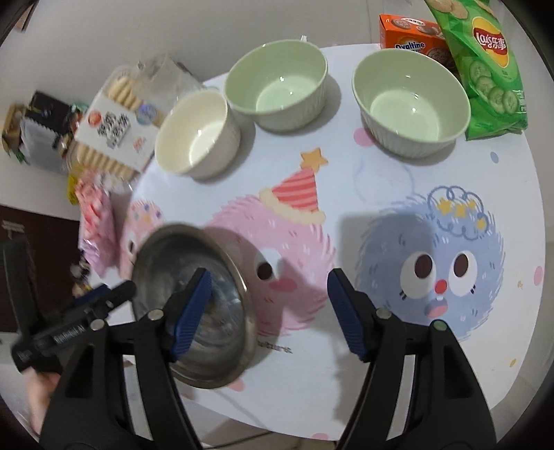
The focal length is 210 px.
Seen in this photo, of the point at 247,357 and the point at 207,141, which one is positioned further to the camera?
the point at 207,141

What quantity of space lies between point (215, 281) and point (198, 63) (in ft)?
3.375

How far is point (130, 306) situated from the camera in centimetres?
30.8

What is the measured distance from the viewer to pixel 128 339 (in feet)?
0.201

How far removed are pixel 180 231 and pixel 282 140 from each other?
0.151 m

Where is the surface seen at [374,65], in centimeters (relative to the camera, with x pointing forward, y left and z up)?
(15.4, -10.8, 15.4)

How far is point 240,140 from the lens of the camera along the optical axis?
25.9 centimetres

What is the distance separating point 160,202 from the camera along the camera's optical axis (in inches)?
11.87

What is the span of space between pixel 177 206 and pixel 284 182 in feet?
0.522

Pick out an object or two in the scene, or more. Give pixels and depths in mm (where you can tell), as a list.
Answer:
- orange Ovaltine box [412, 35]
- cream bowl [197, 133]: 292 mm
- steel bowl [226, 323]: 223 mm

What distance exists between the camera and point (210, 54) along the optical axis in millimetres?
742

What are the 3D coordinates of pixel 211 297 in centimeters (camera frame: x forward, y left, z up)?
(23.6, 6.8, -9.6)

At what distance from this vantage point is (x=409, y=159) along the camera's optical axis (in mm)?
177

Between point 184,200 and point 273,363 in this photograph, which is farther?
point 184,200

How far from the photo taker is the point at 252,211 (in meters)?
0.236

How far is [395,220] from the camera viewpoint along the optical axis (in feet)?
0.578

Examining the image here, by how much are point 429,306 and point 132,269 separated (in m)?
0.337

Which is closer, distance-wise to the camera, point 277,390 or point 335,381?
point 335,381
